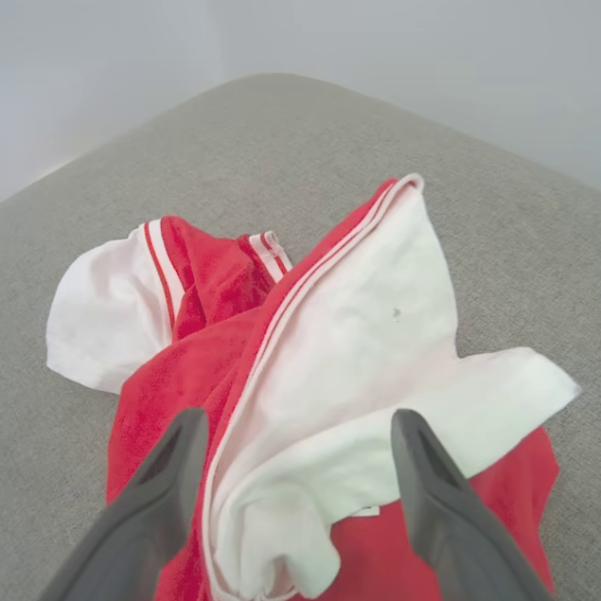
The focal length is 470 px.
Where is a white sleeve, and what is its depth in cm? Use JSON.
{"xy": [110, 310], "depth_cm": 26.6}
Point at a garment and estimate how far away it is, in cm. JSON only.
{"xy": [308, 346], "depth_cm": 14.0}
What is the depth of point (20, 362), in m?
0.300
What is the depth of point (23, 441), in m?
0.268
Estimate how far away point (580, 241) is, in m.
0.297
